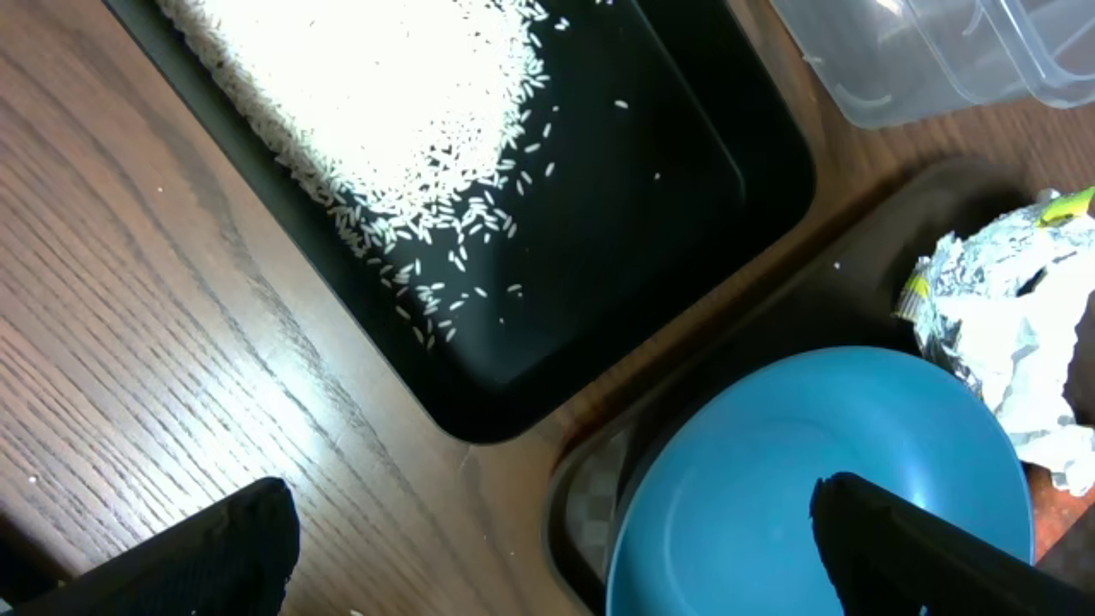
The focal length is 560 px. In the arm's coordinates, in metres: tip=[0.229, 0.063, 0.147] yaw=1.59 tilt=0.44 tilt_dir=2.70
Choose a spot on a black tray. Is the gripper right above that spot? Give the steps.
Black tray: pixel (628, 242)
Where the gripper would land: (478, 361)
Gap right in the picture ≈ 0.068 m
Gap up in the picture ≈ 0.055 m
Picture right, in the arm's axes = (cos(yaw), sin(yaw)) = (cos(1.59), sin(1.59)) = (-0.019, 1.000)
Picture up, in the arm's axes = (-sin(yaw), cos(yaw)) = (-1.000, -0.019)
Move = gap right × picture right + gap up × picture up = 0.068 × (-0.019, 1.000) + 0.055 × (-1.000, -0.019) = (-0.056, 0.067) m
Target = tip + move = (0.229, 0.063) + (-0.056, 0.067) = (0.173, 0.130) m
Distance to move = √((-0.056)² + 0.067²) = 0.087 m
Lined up (within 0.02 m)? 0.087 ≥ 0.02, so no
